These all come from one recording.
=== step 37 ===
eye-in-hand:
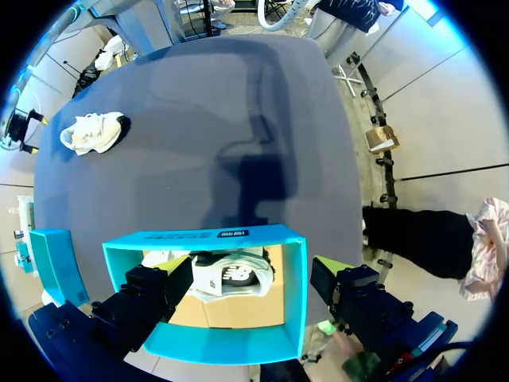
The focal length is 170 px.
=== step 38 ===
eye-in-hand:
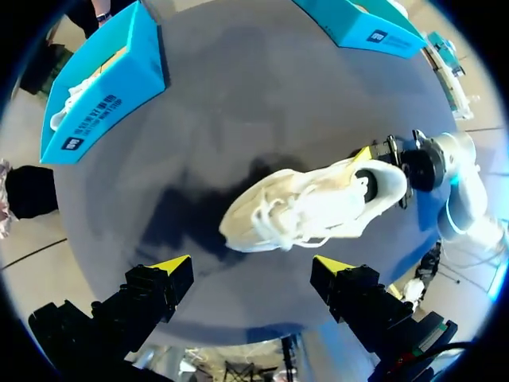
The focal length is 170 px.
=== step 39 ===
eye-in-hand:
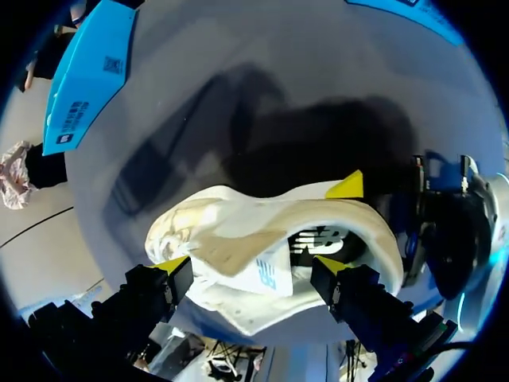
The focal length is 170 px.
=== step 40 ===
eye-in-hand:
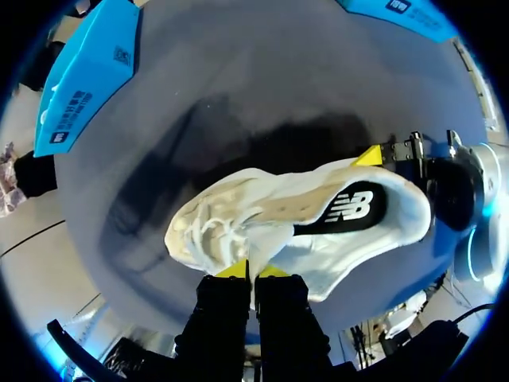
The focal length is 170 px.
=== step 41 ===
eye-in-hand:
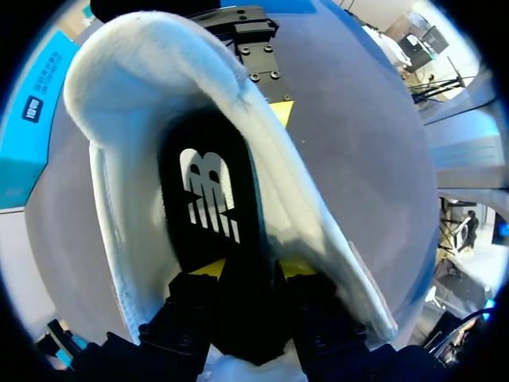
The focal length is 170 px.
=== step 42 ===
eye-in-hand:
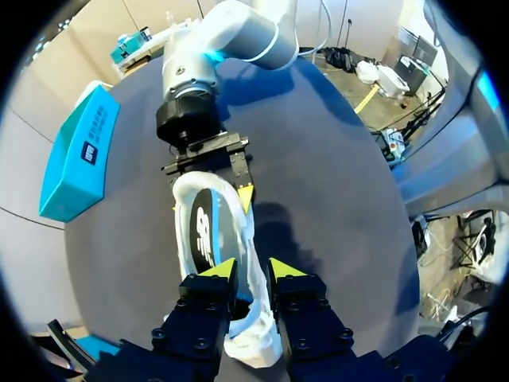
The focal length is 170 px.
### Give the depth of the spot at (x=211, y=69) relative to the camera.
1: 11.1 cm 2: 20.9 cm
2

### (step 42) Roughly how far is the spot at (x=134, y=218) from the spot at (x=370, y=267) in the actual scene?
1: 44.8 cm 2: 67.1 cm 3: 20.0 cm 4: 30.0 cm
1

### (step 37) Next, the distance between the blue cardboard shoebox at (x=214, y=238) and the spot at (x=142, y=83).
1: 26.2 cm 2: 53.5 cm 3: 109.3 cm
2

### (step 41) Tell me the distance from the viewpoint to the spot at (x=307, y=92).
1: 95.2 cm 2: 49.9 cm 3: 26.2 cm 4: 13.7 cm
4

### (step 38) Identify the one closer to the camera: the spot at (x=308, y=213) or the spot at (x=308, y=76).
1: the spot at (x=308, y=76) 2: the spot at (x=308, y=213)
2

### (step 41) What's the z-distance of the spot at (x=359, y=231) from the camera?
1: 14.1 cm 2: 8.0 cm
1

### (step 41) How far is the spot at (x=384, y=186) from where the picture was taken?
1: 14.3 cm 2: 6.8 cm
1

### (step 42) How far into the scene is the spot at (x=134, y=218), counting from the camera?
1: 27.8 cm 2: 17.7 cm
1

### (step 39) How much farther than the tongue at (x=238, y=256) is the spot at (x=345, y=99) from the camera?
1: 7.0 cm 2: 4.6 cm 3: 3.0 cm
2

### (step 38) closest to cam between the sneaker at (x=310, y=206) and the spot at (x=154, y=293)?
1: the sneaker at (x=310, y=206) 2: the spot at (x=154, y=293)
2

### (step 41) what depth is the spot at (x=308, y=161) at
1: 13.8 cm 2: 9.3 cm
1

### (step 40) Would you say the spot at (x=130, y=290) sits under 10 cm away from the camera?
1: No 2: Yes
1

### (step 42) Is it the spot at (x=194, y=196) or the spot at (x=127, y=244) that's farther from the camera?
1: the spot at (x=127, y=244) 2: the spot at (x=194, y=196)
1

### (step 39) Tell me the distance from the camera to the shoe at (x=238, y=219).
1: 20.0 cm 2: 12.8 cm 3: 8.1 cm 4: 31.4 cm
2

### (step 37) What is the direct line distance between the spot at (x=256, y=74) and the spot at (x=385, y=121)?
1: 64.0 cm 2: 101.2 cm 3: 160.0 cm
3

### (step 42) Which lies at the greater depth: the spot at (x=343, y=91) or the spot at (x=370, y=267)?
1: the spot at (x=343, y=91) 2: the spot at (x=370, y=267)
1

